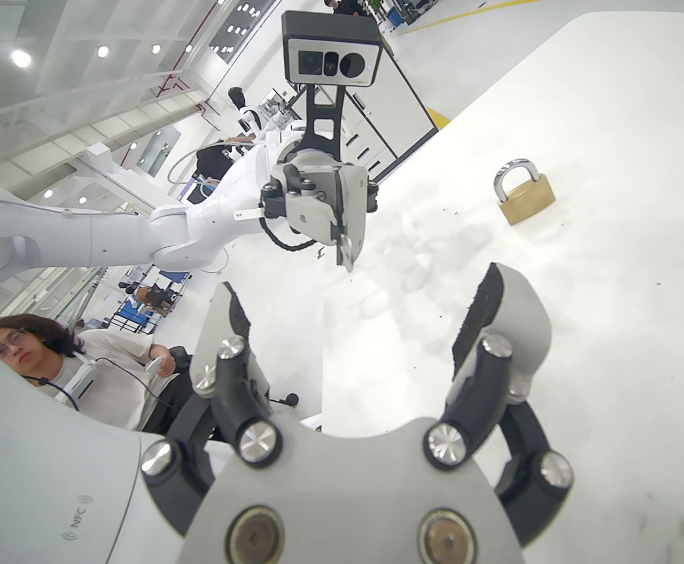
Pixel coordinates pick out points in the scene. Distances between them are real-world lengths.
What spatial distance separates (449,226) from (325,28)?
240 mm

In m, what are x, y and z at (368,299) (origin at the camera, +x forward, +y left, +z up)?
(0.356, -0.033, -0.045)

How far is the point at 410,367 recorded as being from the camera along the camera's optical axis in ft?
0.811

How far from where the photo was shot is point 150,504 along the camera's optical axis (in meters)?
0.236

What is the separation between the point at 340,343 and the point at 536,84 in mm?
460

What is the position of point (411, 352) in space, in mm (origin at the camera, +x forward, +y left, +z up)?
(256, -67, -86)

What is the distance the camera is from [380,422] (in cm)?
23.6

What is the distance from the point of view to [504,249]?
0.246 meters

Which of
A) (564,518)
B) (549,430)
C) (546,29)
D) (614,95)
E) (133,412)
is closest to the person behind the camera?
(564,518)

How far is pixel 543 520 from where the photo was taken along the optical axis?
50mm

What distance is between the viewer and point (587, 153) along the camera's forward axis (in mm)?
236

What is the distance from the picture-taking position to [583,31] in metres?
0.330

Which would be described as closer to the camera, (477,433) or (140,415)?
(477,433)

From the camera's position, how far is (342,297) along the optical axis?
40.6 cm

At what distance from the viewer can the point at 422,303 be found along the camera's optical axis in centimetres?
28.2

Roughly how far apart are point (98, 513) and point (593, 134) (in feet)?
2.032

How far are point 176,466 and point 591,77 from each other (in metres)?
0.492

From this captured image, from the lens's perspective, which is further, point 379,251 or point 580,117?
point 379,251

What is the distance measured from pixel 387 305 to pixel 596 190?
0.749 feet

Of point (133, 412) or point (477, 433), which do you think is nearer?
point (477, 433)

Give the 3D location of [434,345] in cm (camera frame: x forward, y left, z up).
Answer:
(24.2, -8.5, -7.5)

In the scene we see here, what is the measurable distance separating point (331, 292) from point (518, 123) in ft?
1.190

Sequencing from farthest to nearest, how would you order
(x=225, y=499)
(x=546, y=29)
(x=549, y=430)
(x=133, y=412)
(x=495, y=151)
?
(x=546, y=29), (x=133, y=412), (x=495, y=151), (x=549, y=430), (x=225, y=499)
